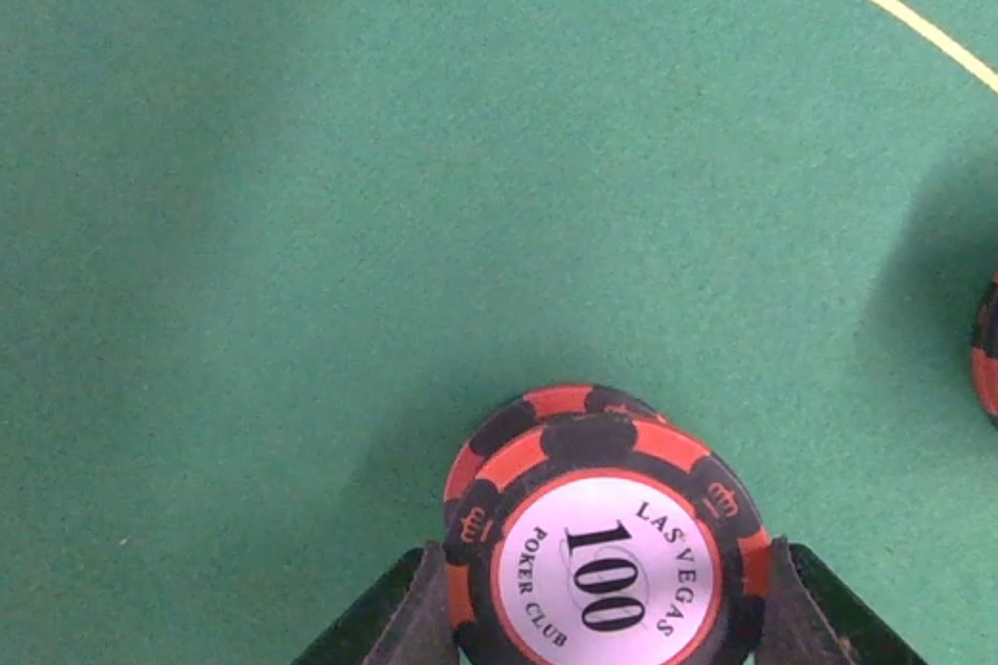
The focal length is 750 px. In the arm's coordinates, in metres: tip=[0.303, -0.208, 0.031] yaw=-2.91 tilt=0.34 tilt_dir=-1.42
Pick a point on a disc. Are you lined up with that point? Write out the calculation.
Disc: pixel (608, 543)
Where the gripper would land: (602, 595)
Gap right in the picture ≈ 0.000 m
Gap up in the picture ≈ 0.008 m
Picture right, in the arm's axes = (cos(yaw), sin(yaw)) = (cos(-2.91), sin(-2.91)) = (-0.973, -0.230)
Picture up, in the arm's axes = (-sin(yaw), cos(yaw)) = (0.230, -0.973)
Move = gap right × picture right + gap up × picture up = 0.000 × (-0.973, -0.230) + 0.008 × (0.230, -0.973) = (0.002, -0.008) m
Target = tip + move = (0.303, -0.208) + (0.002, -0.008) = (0.305, -0.216) m
Length of the move = √(0.002² + (-0.008)²) = 0.008 m
Lined up (within 0.02 m)? 0.008 < 0.02, so yes
